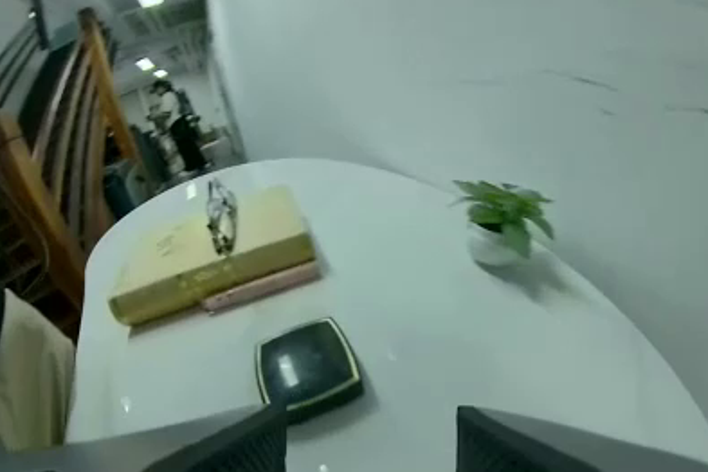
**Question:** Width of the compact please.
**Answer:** Around 6.7 centimeters.

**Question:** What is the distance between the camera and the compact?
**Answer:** Around 17.9 centimeters.

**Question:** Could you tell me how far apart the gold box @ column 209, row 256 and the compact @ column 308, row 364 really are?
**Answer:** Around 15.7 centimeters.

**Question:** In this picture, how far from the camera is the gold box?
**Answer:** Around 25.0 centimeters.

